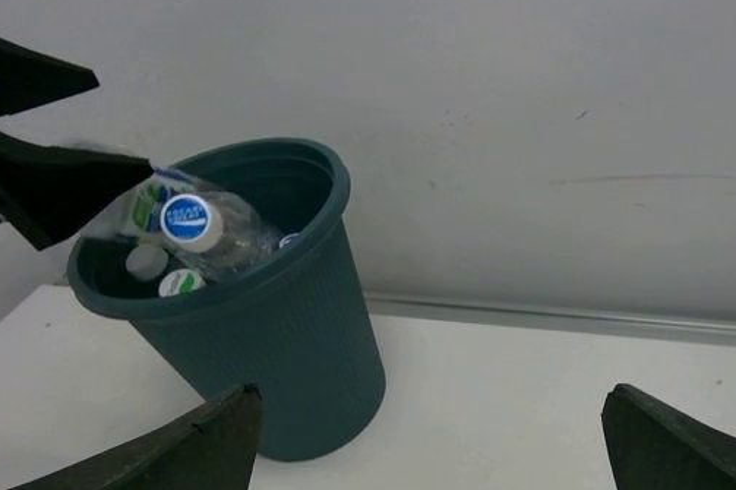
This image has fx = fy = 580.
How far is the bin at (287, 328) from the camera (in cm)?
47.4
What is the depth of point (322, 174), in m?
0.51
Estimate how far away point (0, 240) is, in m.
0.95
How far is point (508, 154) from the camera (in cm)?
58.3
